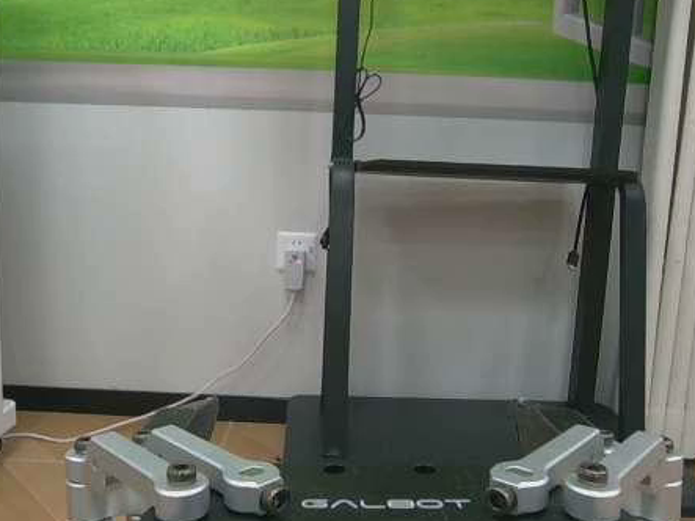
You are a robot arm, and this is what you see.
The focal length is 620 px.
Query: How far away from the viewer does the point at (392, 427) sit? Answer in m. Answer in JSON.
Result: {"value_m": 1.18}
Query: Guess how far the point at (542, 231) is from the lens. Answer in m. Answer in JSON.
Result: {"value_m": 1.33}
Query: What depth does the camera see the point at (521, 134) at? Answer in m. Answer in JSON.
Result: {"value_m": 1.31}
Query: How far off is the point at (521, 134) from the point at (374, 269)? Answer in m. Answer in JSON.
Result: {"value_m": 0.42}
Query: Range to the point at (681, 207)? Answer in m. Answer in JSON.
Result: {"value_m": 1.19}
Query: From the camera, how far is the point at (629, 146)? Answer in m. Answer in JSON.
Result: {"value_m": 1.31}
